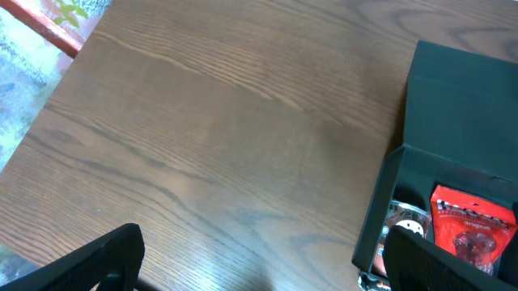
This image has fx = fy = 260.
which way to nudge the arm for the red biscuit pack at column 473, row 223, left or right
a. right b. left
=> a.
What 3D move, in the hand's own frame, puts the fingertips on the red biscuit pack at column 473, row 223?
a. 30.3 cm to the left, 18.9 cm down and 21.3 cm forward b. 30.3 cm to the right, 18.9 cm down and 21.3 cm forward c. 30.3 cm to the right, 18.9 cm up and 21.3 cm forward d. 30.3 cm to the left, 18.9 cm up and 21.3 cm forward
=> b.
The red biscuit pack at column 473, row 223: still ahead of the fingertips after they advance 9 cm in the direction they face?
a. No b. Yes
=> b.
